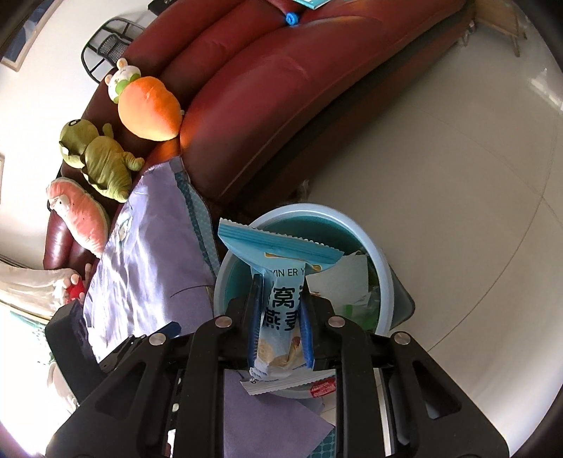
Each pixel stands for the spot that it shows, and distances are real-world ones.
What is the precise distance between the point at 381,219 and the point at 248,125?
18.37 inches

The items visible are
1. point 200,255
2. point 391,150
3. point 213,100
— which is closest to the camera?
point 200,255

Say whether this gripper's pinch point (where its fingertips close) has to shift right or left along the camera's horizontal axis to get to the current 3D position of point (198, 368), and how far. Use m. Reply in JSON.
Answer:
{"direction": "left", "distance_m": 0.025}

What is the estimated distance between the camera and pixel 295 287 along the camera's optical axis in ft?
0.326

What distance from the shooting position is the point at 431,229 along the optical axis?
51.3 cm

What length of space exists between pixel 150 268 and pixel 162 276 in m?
0.044

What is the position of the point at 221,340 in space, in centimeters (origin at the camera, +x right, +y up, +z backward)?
(-2.1, -4.1, -6.8)

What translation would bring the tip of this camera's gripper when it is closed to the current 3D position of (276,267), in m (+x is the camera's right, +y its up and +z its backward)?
(-0.002, 0.017, 0.028)

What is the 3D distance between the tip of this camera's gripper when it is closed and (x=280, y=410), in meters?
0.190

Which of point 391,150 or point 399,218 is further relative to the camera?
point 391,150

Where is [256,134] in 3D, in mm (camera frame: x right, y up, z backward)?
(-51, 213, -466)

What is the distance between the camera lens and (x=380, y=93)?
52.4 cm

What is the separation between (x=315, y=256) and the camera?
4.24 inches

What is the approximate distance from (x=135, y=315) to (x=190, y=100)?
83.4 cm

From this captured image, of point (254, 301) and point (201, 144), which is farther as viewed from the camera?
point (201, 144)

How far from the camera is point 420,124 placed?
1.982 ft

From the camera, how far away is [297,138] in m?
0.533

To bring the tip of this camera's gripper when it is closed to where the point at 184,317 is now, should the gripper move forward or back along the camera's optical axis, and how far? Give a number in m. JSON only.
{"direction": "forward", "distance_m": 0.114}

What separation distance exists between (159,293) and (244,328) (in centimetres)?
25.5

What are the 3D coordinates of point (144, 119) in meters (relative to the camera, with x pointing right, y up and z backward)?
(-0.522, 0.419, -0.645)

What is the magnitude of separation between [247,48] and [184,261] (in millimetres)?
836

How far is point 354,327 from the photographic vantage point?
2.86 inches

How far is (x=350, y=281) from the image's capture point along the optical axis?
0.905 ft

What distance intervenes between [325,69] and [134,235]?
0.583 metres

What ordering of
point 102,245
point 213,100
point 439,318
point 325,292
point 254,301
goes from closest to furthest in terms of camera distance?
point 254,301
point 325,292
point 439,318
point 213,100
point 102,245

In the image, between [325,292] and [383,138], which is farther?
[383,138]

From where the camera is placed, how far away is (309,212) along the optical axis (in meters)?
0.254
